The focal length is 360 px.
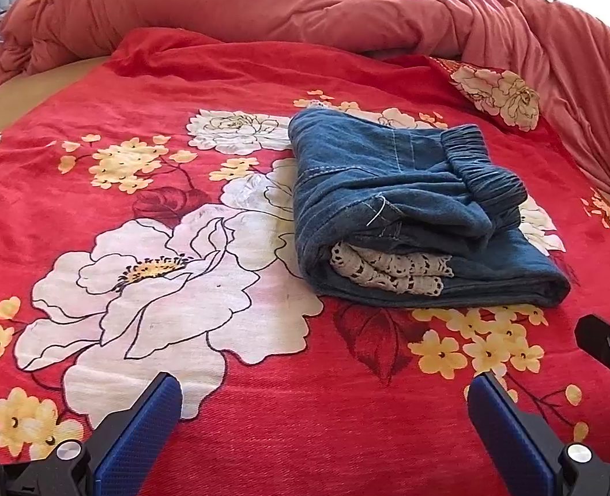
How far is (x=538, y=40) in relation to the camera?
50.9cm

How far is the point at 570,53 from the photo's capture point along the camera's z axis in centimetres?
46.2

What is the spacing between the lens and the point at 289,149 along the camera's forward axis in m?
0.310

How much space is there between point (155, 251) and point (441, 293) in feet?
0.502

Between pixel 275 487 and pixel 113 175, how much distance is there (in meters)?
0.238

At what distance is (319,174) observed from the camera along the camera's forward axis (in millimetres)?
189

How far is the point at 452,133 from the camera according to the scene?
24.3 centimetres

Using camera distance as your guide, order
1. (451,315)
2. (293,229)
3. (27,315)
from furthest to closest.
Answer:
1. (293,229)
2. (451,315)
3. (27,315)

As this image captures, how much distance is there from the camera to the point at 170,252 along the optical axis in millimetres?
178

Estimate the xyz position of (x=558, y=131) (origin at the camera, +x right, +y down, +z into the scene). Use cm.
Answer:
(45.7, -22.8, 50.8)

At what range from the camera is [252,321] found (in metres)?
0.149

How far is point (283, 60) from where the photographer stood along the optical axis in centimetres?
49.0

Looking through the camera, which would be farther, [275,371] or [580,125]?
[580,125]

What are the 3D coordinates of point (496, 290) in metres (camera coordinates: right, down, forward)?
(0.110, 0.023, 0.183)

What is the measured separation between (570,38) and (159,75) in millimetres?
723

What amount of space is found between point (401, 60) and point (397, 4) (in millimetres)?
106

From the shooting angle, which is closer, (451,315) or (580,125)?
(451,315)

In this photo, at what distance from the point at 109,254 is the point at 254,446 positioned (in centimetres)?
12.7

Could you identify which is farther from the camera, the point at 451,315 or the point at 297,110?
the point at 297,110

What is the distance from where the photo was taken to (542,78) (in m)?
0.513

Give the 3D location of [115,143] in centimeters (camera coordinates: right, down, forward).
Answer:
(-16.8, -9.5, 27.5)

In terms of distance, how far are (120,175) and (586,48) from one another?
2.474ft

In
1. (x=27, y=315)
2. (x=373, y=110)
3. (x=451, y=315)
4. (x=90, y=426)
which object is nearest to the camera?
(x=90, y=426)
